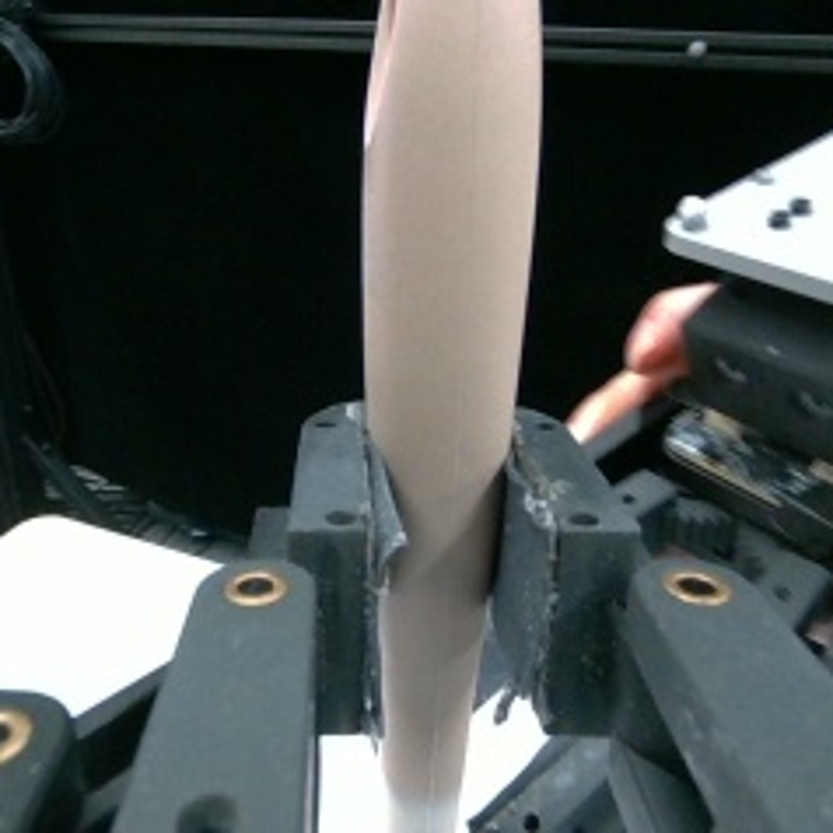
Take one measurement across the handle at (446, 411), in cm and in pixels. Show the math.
Physical size: about 1.8 cm
Endpoints: (366, 408), (513, 415)
Size in pixels = sqrt((513 - 366)^2 + (415 - 408)^2) = 147 px
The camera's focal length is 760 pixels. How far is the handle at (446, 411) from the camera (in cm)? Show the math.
Depth = focal length * physical size / size in pixels = 760 * 1.8 / 147 = 9.3 cm
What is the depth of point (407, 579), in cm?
10.4
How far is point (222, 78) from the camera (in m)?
1.093
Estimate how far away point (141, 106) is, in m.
1.149
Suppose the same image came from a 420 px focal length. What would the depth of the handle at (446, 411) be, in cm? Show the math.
Depth = focal length * physical size / size in pixels = 420 * 1.8 / 147 = 5.1 cm
